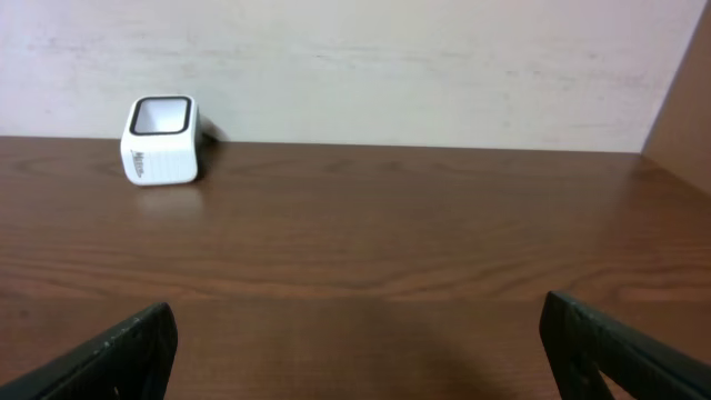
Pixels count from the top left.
**Question:** From this vantage point, how far off is point 212,365?
**Answer:** Roughly 259 millimeters

**Question:** Which is closer to the camera if you compare point 473,170 and point 229,195?
**Answer:** Point 229,195

**Question:** Where along the depth axis is point 564,68, counting from the camera?
**Answer:** Roughly 555 millimeters

